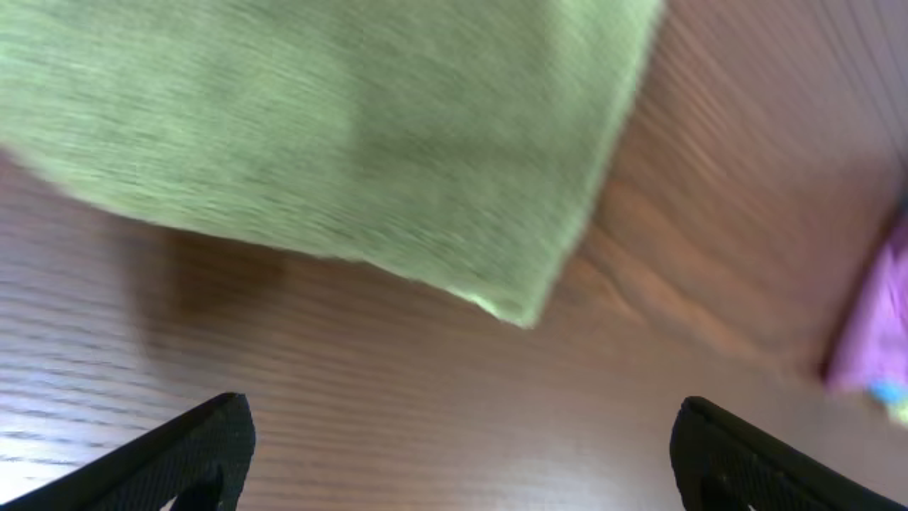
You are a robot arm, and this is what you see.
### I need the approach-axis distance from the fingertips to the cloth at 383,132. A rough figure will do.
7 cm.

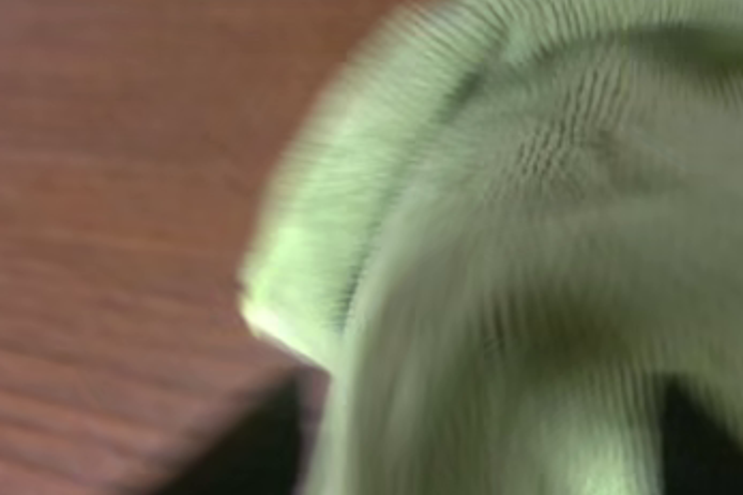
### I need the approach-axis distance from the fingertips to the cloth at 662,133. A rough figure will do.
10 cm.

